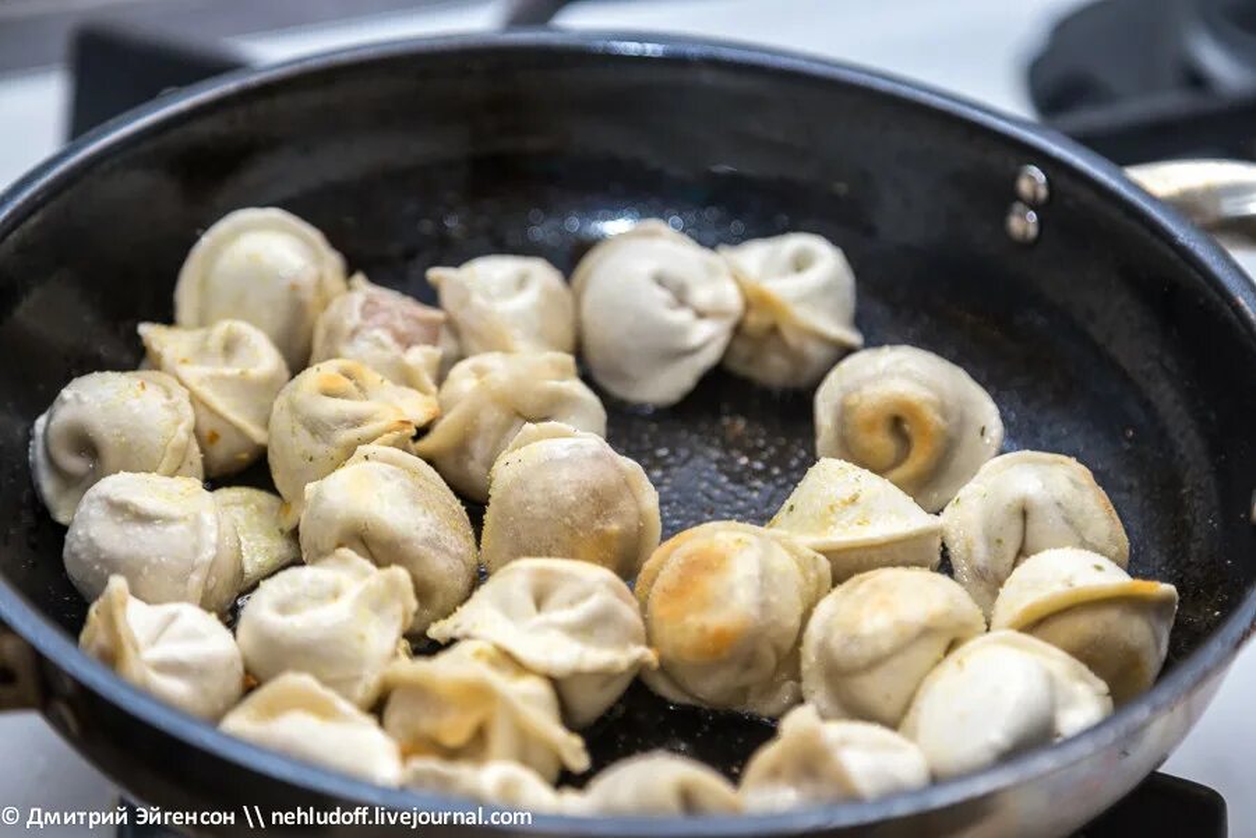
What length does the dumpling at (558, 629) have?
About 3.9 centimetres.

What's the depth of the dumpling at (558, 629) in this frame?
About 46.7 centimetres.

